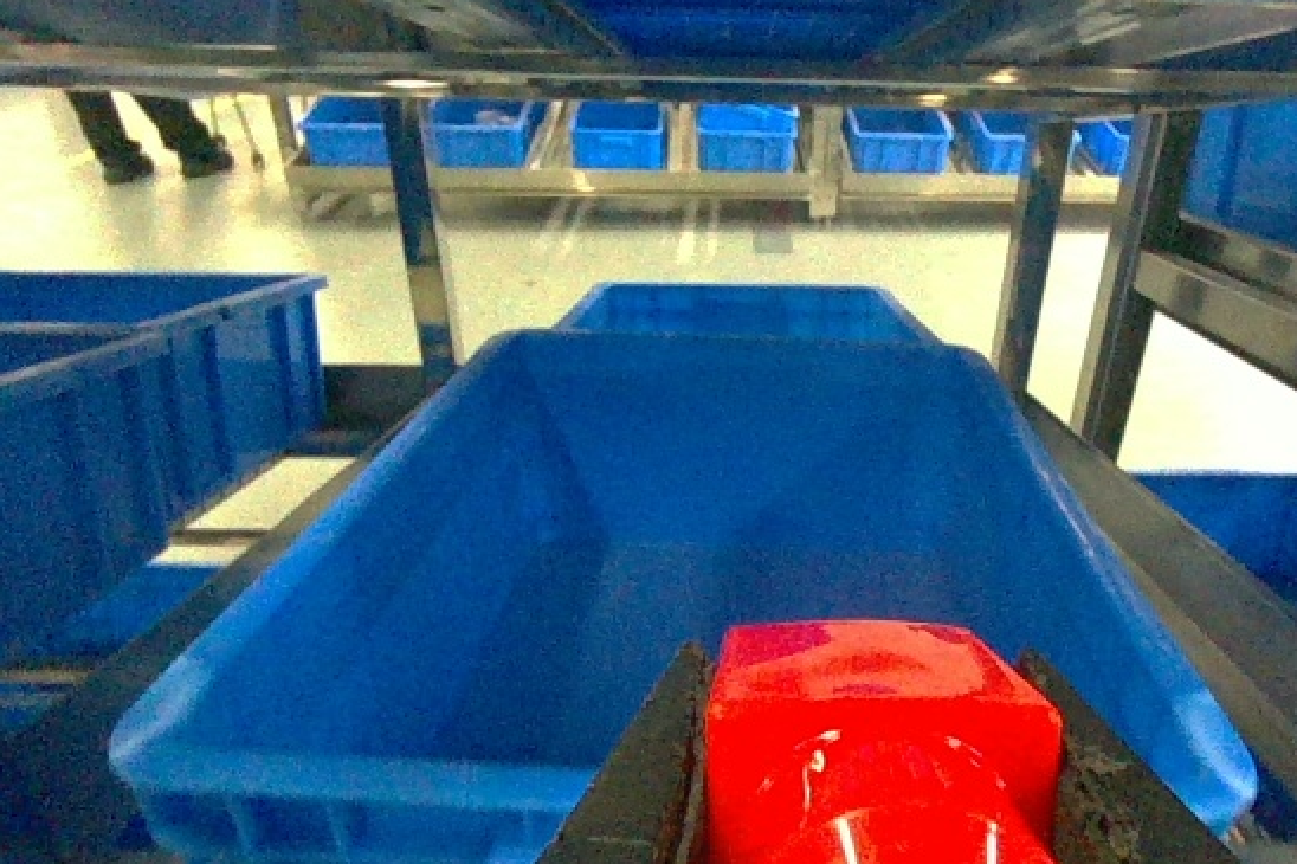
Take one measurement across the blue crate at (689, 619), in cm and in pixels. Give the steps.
True size ≈ 35.6 cm
Opposite edges: (113, 742), (1099, 533)
Apparent size = √((1099 - 113)² + (742 - 533)²) = 1008 px
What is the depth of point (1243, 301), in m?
0.832
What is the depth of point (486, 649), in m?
0.576
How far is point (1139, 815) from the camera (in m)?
0.072
